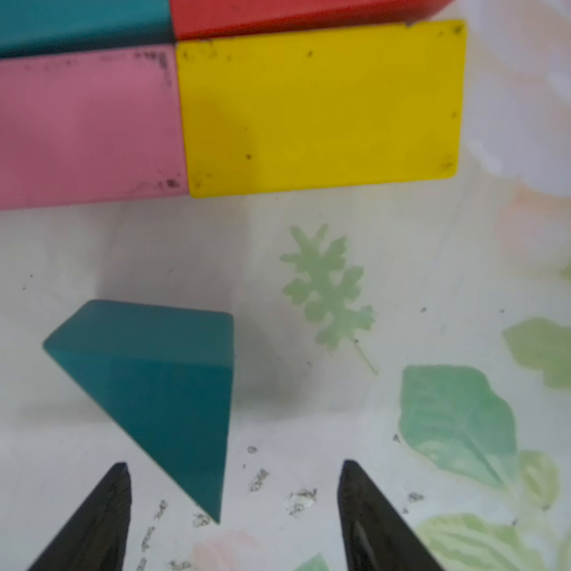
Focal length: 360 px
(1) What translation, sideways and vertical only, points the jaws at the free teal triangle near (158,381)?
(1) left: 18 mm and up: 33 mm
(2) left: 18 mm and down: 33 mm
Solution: 1
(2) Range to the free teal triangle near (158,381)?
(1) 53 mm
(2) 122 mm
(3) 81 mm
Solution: 3
